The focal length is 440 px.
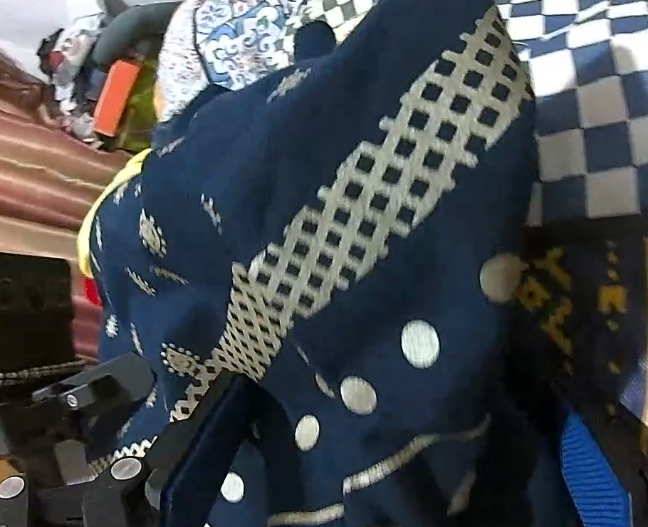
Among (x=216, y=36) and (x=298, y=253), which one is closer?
(x=298, y=253)

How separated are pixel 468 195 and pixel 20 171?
2.093m

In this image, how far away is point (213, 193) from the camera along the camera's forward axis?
8.6 centimetres

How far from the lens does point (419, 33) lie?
0.069 metres

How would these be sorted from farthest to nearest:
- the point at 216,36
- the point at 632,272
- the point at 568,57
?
the point at 216,36, the point at 568,57, the point at 632,272

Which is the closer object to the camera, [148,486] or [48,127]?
[148,486]

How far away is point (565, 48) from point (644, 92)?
3.7 centimetres

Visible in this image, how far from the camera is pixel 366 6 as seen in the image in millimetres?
279

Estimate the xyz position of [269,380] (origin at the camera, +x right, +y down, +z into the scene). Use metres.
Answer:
(-0.013, 0.027, 0.101)

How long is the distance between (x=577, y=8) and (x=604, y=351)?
0.426 ft

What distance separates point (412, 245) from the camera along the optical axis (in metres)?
0.074

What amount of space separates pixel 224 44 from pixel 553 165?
475mm

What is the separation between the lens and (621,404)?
0.084 meters

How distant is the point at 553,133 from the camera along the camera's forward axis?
0.376ft

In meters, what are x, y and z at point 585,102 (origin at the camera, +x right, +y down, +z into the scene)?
(0.076, -0.049, 0.107)

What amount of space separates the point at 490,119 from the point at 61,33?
7.372 feet

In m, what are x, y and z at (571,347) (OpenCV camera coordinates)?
(0.063, 0.022, 0.099)

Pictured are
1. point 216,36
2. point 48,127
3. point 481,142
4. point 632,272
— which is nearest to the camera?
point 481,142

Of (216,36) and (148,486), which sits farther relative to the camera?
(216,36)

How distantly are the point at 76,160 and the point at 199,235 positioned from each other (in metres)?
1.970

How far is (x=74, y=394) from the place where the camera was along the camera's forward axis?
143 millimetres

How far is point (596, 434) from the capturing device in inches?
2.77

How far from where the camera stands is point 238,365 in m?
0.107
